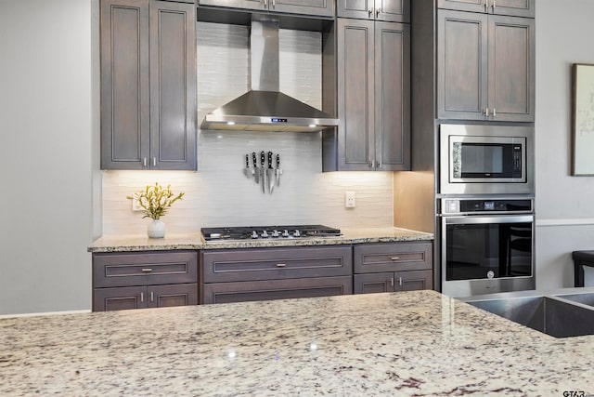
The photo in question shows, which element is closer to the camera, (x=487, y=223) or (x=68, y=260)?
(x=68, y=260)

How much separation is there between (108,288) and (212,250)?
65 centimetres

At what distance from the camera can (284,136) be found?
12.9 ft

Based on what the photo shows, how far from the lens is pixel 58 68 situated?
3.00 m

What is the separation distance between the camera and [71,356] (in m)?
1.09

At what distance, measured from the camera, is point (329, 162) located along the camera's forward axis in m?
3.81

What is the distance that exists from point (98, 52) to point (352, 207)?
2149 mm

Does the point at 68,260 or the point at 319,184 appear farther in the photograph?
the point at 319,184

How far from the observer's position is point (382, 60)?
376cm

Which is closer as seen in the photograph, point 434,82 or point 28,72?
point 28,72

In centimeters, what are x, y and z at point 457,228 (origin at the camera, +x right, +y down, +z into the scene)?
(111, 21, 353)

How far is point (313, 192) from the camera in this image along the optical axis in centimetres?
400

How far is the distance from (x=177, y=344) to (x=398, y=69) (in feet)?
10.2

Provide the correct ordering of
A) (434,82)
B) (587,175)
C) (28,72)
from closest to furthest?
1. (28,72)
2. (434,82)
3. (587,175)

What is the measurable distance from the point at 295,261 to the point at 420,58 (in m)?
1.74

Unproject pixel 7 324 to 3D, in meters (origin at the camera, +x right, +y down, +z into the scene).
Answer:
(-0.77, 0.34, 1.36)

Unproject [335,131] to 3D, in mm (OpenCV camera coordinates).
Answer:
(279, -484, 3684)

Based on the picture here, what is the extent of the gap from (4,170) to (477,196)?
9.96 feet

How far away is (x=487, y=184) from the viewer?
11.8 ft

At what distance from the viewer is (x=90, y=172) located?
304 cm

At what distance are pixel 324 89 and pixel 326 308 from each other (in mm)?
2688

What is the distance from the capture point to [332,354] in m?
1.09

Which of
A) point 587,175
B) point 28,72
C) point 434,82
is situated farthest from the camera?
point 587,175
